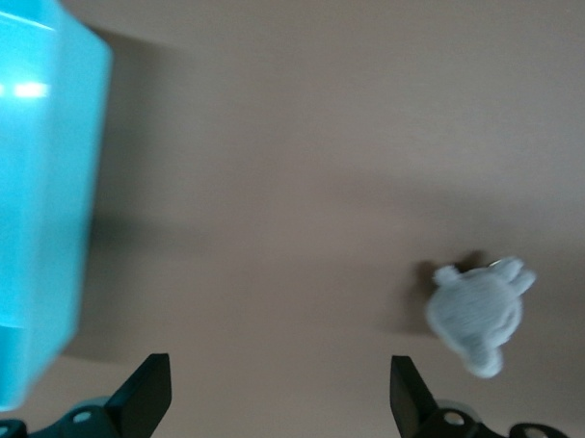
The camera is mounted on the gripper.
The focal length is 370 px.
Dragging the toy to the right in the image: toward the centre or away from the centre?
away from the centre
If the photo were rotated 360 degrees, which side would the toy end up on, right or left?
right
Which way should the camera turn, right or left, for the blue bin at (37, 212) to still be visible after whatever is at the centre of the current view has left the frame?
left
